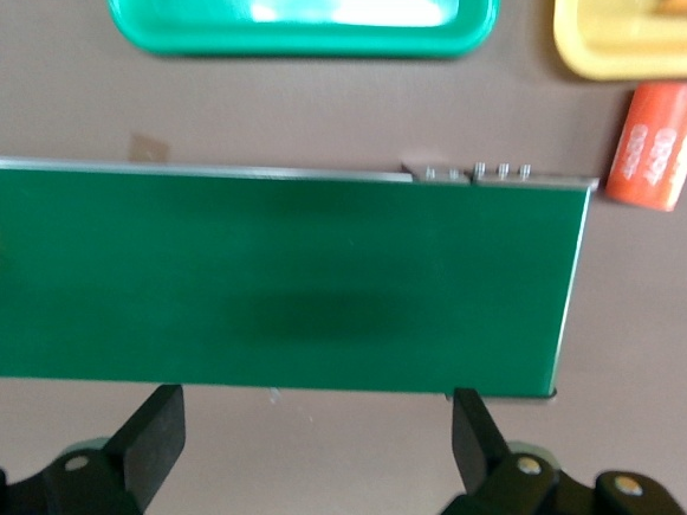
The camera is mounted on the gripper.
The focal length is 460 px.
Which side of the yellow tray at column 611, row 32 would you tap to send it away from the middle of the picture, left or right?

Left.

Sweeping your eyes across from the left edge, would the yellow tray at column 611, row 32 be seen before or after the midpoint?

After.

